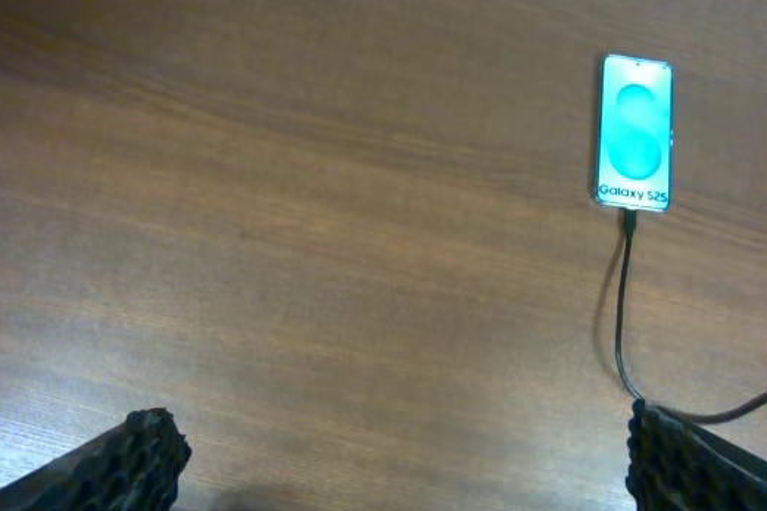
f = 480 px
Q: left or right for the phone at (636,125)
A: right
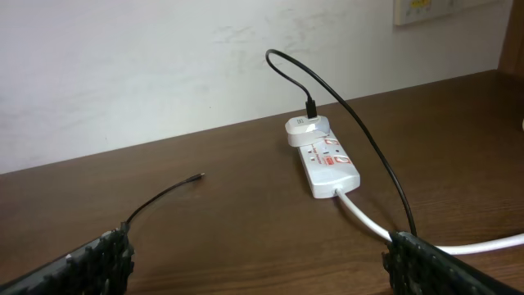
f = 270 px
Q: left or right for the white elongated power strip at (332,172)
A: right
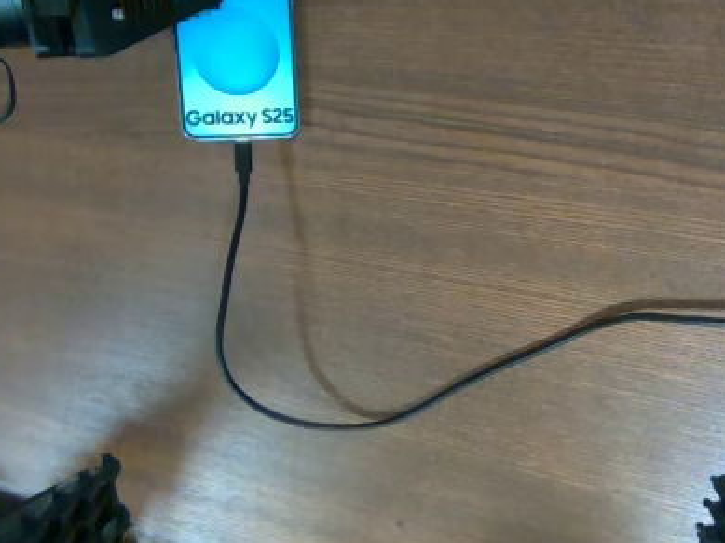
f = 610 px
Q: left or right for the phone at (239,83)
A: left
